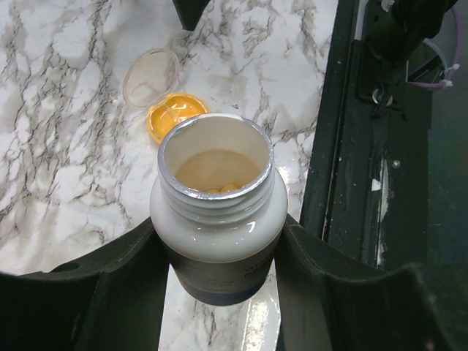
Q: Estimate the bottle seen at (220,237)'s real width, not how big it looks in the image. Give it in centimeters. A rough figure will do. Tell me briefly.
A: Roughly 5 centimeters.
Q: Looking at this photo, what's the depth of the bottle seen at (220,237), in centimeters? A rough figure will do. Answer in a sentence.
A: It's about 9 centimeters away.
